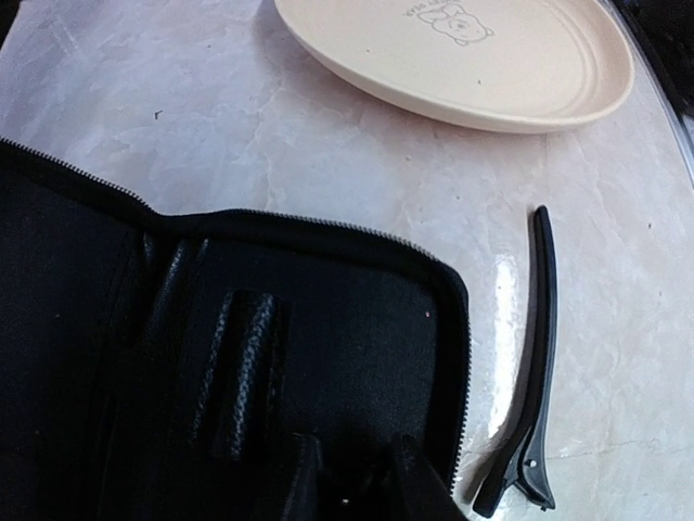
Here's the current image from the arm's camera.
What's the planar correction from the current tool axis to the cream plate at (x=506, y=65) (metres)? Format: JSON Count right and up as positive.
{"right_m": 0.082, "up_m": 0.104}
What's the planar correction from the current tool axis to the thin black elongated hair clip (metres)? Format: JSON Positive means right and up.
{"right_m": 0.053, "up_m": -0.015}
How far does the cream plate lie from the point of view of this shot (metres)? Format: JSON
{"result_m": 0.170}
